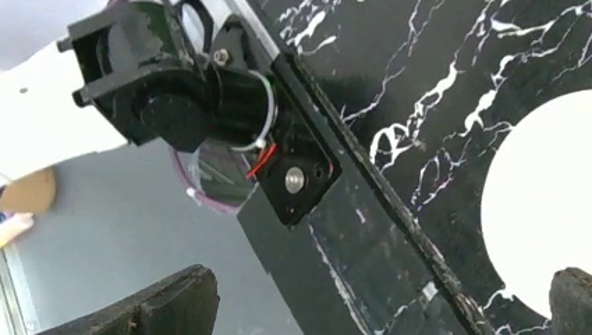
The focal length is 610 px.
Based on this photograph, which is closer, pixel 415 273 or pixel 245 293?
pixel 415 273

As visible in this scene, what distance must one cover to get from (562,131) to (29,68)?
0.339 m

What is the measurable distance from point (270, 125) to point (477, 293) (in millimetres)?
217

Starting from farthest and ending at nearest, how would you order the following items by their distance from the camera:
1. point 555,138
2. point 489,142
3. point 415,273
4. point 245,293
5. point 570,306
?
1. point 245,293
2. point 415,273
3. point 489,142
4. point 555,138
5. point 570,306

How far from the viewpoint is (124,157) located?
0.688 m

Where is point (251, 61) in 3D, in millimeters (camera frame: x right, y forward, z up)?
(-35, 537, 89)

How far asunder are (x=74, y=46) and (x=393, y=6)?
212 mm

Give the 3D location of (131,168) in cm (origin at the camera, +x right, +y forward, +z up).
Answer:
(-16.7, 67.6, -0.3)

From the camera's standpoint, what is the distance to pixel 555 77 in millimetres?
333

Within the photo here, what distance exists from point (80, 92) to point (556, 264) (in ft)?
1.019

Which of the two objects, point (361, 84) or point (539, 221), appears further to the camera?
point (361, 84)

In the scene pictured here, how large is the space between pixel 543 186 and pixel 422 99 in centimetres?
19.0

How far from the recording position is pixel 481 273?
1.158 ft

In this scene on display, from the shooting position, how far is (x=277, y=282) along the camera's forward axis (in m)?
0.490

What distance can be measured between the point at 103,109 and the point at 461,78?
0.229 meters

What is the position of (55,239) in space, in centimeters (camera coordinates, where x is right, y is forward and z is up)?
(-28.6, 79.2, -9.0)

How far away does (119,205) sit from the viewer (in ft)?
2.258

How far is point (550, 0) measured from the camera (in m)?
0.340

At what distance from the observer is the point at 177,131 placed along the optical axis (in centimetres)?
43.8

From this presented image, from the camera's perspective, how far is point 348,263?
436 mm

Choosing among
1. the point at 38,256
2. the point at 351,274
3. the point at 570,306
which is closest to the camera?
the point at 570,306

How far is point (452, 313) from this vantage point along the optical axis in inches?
14.46

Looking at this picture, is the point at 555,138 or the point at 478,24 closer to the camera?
the point at 555,138
